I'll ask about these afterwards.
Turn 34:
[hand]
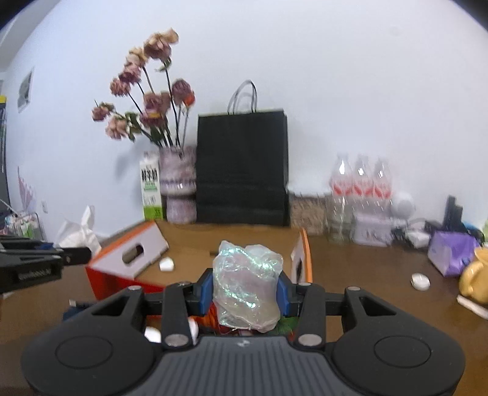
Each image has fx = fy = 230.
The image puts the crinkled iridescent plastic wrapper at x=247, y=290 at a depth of 0.127 m.
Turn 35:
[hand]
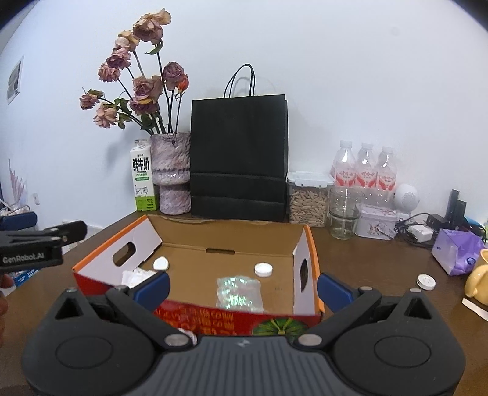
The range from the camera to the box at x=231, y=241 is 0.444 m.
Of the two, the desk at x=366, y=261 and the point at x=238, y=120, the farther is the point at x=238, y=120.
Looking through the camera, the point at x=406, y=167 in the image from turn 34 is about 0.554 m away.
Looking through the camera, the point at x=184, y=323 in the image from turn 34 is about 0.066 m away.
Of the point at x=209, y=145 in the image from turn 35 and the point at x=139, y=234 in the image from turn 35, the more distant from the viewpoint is the point at x=209, y=145 in the image from turn 35.
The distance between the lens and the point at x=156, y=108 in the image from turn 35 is 0.501 m.
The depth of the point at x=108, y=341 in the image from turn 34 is 0.048 m.
